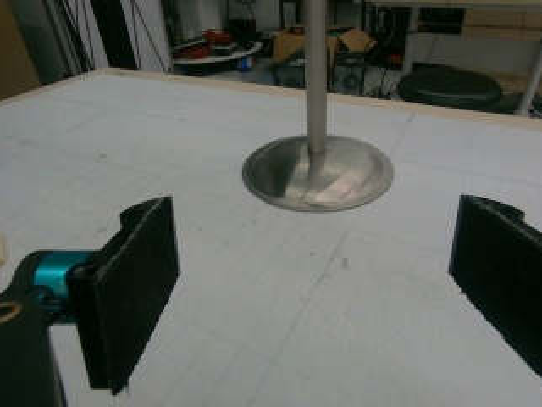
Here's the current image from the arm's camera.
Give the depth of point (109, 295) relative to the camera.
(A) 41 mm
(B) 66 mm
B

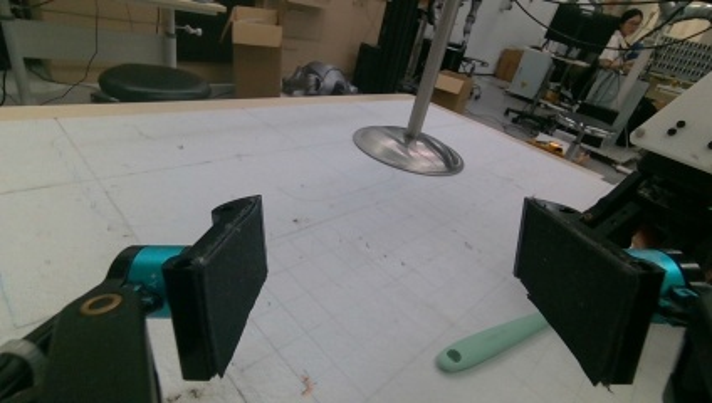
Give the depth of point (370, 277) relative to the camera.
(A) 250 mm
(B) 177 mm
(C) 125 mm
A

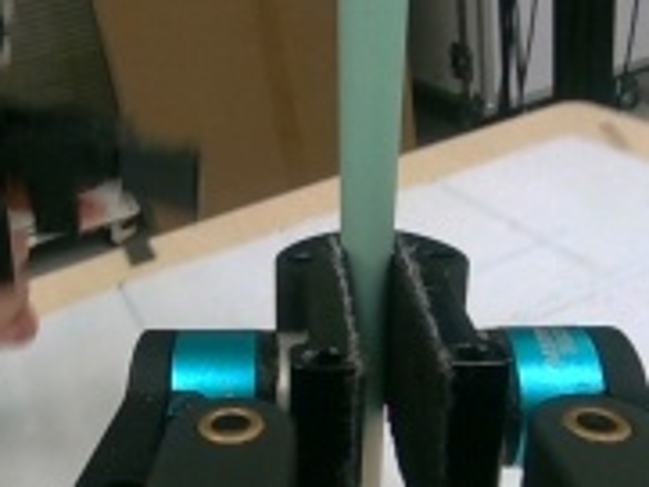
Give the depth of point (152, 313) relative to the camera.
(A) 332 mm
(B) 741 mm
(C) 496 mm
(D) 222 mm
C

